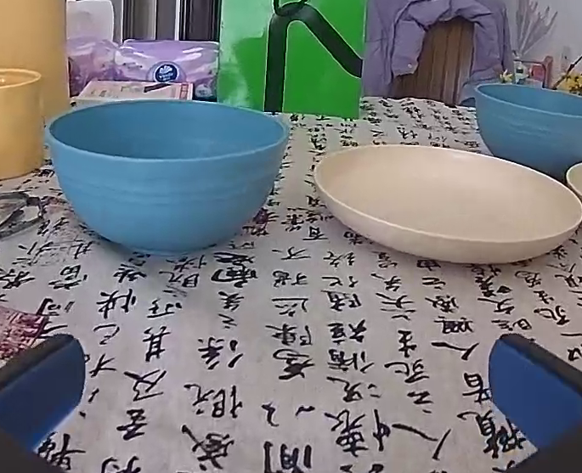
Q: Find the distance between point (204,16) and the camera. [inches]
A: about 187.7 in
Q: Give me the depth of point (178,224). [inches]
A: about 13.2 in
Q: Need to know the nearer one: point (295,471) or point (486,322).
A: point (295,471)
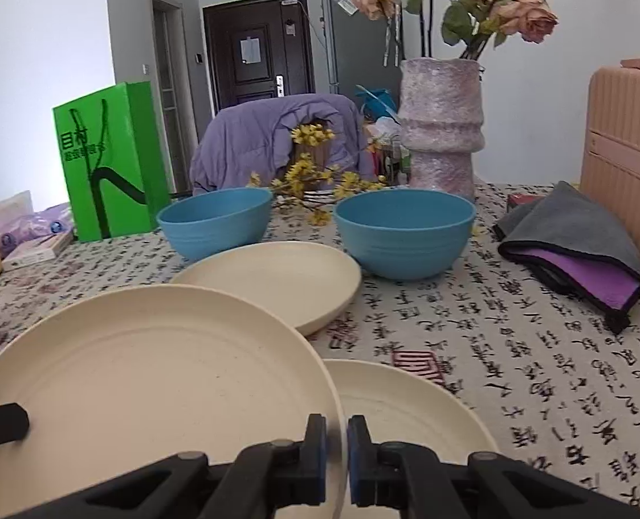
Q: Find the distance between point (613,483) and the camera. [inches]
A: about 6.8 in
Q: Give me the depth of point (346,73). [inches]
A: about 115.6 in
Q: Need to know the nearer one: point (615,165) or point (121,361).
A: point (121,361)
